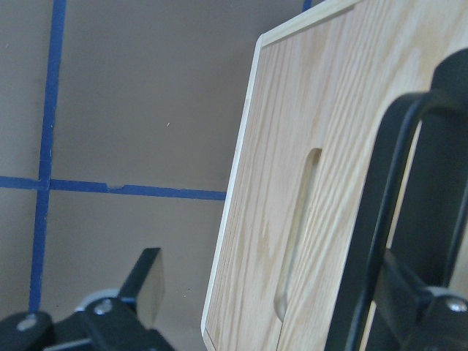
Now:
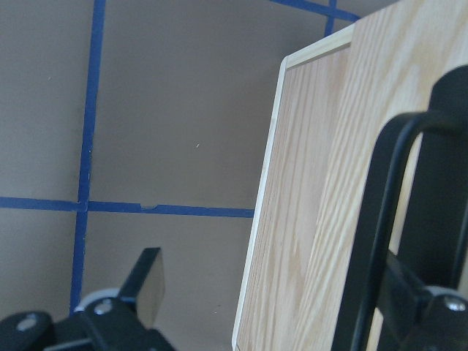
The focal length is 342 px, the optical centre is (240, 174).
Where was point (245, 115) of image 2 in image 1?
[218, 95]
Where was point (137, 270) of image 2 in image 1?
on the gripper
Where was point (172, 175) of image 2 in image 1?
[140, 154]
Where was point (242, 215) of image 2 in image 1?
[213, 197]
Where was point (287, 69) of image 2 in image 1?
[262, 47]
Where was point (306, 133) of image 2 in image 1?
[278, 113]
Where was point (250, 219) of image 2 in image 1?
[221, 201]
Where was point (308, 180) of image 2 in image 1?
[279, 161]
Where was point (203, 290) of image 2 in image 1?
[172, 273]
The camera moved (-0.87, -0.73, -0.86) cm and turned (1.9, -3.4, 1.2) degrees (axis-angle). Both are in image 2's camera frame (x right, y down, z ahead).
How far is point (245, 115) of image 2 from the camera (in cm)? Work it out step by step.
Same point in image 1: (218, 95)
Lens distortion: small
Without the rotation = (218, 95) rotated by (-1.9, 3.4, -1.2) degrees = (237, 107)
Disparity in x = 237 − 245 = -8 px, too small to triangulate
Depth ≈ 36.8 cm
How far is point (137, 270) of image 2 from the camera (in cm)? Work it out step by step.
Same point in image 1: it moves with the camera, so can't triangulate
Depth ≈ 12.4 cm
